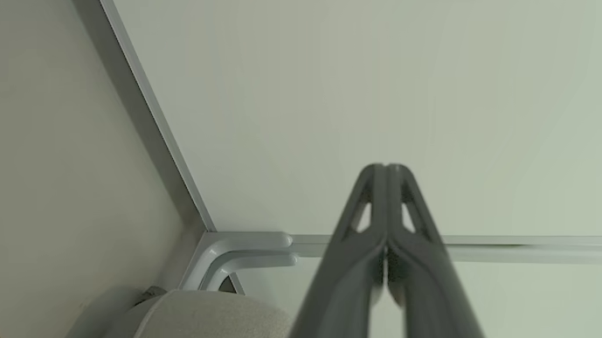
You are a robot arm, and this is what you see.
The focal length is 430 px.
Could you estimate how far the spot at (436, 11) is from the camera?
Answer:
0.596 metres
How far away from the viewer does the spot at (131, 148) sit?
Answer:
0.885 metres
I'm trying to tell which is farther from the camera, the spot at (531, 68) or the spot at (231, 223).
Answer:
the spot at (231, 223)
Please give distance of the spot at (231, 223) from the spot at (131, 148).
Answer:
0.241 metres
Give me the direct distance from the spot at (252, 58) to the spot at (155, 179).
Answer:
0.382 metres
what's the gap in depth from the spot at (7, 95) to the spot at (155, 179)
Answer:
0.303 metres
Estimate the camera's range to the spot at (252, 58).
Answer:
0.708 metres
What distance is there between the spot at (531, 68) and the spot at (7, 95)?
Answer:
0.744 metres
